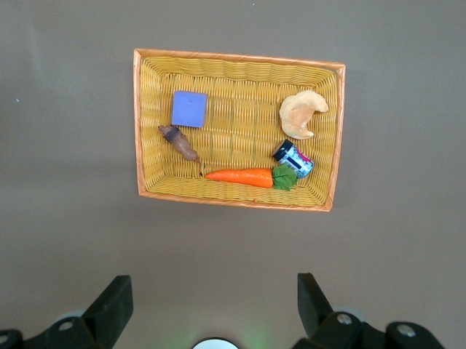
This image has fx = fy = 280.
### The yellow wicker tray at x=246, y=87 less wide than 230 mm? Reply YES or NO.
NO

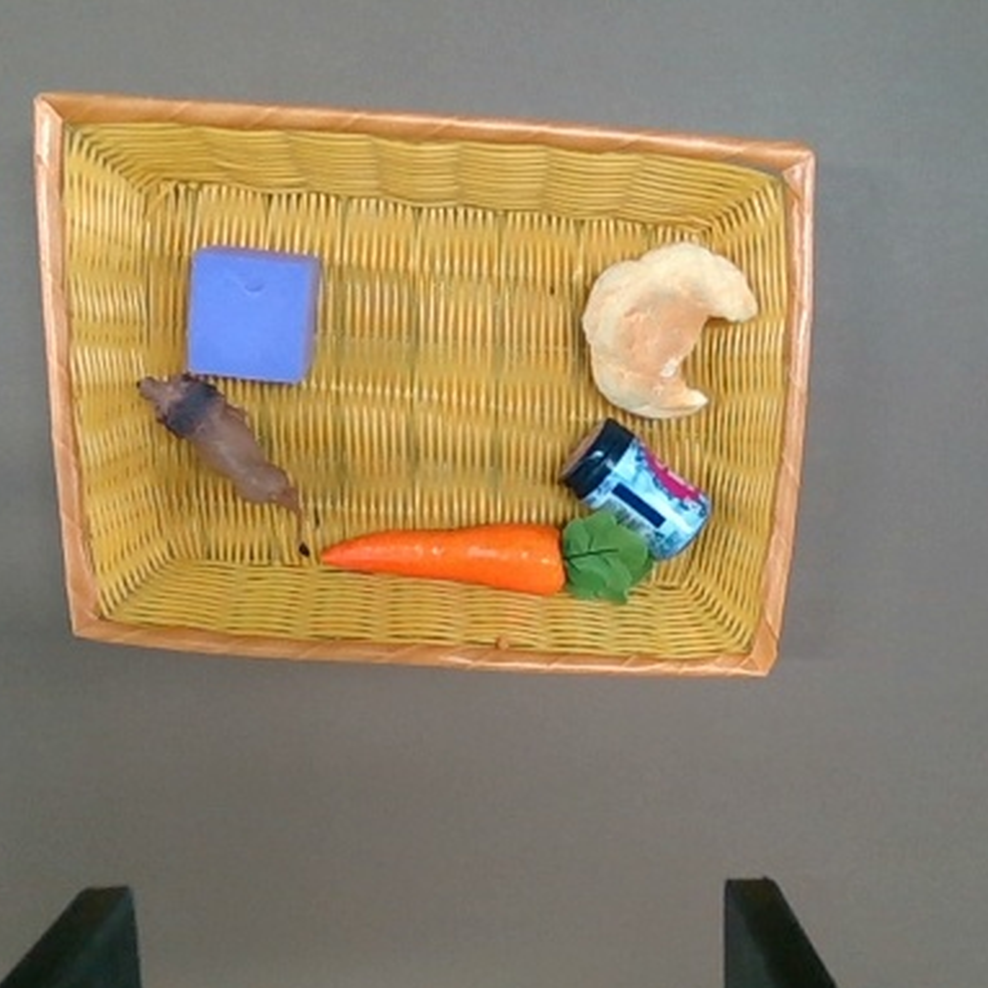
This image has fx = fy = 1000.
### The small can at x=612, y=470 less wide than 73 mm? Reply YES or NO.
YES

